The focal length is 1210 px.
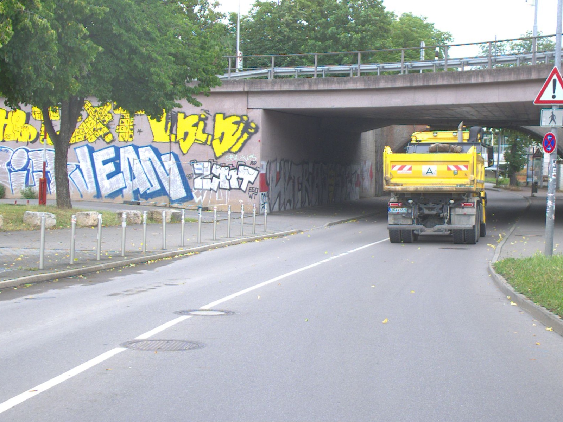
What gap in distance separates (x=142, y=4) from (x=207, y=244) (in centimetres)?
876

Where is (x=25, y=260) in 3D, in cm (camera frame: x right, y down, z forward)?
(-492, 93, 2309)

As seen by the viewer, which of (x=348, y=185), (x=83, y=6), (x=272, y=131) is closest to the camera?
(x=83, y=6)

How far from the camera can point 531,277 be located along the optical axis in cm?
1909

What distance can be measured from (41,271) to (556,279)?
27.8 ft

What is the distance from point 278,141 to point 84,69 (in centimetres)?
2019

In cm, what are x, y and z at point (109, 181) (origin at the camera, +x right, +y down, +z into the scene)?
(-765, -129, 5372)

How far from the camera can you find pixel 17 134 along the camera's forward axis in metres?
55.1

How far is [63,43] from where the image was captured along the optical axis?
2922 centimetres

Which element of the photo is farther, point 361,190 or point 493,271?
point 361,190

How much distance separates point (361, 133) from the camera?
73293 millimetres

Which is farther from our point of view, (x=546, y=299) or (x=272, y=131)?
(x=272, y=131)

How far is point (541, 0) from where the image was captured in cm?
4310

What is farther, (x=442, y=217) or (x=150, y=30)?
(x=150, y=30)

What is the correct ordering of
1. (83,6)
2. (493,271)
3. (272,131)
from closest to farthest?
1. (493,271)
2. (83,6)
3. (272,131)

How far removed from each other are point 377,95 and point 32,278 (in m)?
30.4

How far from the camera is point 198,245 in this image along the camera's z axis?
30.0 m

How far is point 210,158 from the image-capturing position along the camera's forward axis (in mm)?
51861

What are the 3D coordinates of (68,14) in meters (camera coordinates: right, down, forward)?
(-5.45, -5.00, 30.81)

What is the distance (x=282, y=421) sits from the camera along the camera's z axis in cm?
812

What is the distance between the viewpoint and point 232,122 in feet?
169

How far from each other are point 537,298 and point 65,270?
8.32 m

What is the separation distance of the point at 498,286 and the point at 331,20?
2349 inches
